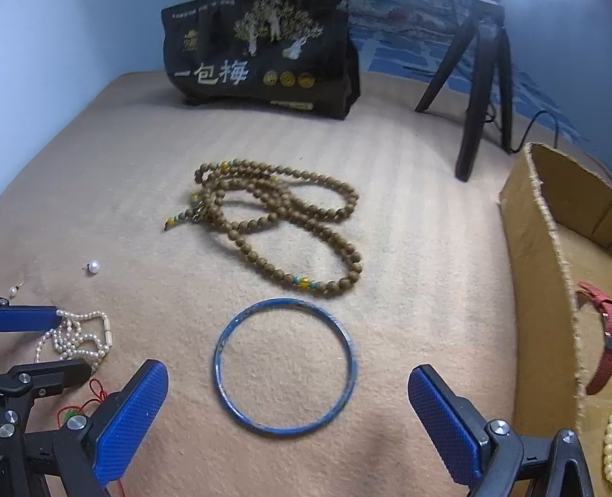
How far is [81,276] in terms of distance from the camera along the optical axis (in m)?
0.167

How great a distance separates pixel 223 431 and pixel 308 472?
4.4 cm

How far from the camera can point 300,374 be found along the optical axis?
130 millimetres

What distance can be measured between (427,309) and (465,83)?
53.2 cm

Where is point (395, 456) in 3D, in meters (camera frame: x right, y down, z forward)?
(0.043, 0.093, 0.104)

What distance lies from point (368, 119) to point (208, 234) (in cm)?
21.0

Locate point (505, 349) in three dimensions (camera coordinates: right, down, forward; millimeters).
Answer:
(117, 54, 133)

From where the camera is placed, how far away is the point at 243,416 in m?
0.116

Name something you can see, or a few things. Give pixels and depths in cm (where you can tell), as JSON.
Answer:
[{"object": "tripod", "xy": [483, 72], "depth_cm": 18.4}, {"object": "red watch strap", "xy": [611, 327]}, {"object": "tan blanket", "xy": [377, 214], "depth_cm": 19.5}, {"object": "cardboard box", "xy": [538, 252]}, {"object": "black bag", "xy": [264, 49], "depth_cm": 24.9}, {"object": "blue bangle", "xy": [283, 367]}]

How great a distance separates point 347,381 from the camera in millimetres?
127

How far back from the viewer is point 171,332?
0.143 m

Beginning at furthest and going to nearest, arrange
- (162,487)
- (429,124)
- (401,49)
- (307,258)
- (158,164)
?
1. (401,49)
2. (429,124)
3. (158,164)
4. (307,258)
5. (162,487)

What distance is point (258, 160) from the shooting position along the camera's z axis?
0.237 meters

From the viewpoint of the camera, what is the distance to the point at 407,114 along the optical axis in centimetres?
29.9

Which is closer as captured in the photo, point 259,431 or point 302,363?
point 259,431

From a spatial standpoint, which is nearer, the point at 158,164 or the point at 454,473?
the point at 454,473

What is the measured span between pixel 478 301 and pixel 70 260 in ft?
0.966

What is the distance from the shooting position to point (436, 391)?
8.3 centimetres
